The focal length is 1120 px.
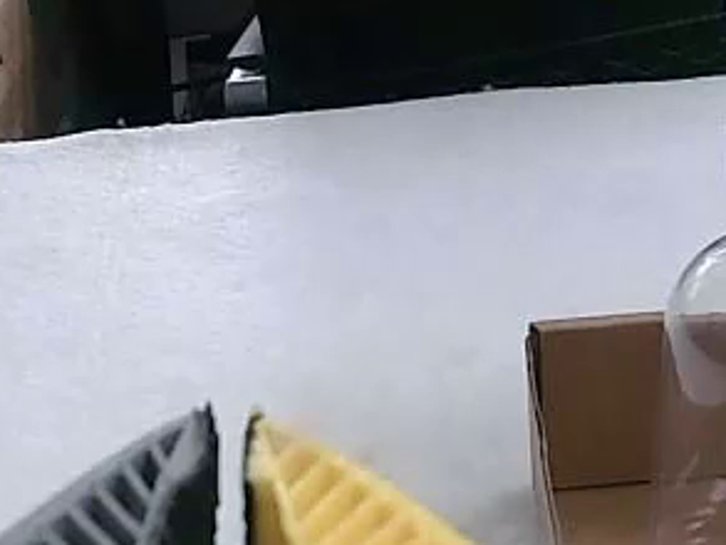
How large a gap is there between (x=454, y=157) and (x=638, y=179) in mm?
73

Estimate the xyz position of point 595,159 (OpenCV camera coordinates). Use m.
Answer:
(0.094, -0.046, 0.460)

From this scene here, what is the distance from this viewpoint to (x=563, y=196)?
0.441 meters

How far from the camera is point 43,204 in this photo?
1.495 feet

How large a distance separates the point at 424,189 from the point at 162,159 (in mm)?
115

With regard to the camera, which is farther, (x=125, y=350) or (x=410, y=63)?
(x=410, y=63)

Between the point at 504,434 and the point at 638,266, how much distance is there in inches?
3.82

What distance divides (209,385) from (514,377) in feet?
0.318

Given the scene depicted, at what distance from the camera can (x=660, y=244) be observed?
413 millimetres

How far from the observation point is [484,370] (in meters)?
0.363

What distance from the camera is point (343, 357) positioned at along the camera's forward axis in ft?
1.222

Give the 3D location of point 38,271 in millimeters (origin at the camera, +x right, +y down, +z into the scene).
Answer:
(-123, 0, 421)

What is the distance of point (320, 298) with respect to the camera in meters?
0.398

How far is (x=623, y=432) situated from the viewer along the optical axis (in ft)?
0.975

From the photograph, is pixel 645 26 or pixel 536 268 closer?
pixel 536 268

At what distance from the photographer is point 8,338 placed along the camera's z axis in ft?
1.283

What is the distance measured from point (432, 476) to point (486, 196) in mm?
149

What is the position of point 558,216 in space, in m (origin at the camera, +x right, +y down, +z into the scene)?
(0.074, -0.021, 0.430)

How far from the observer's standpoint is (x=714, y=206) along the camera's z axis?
43.1cm

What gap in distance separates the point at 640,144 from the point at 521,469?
0.189 metres
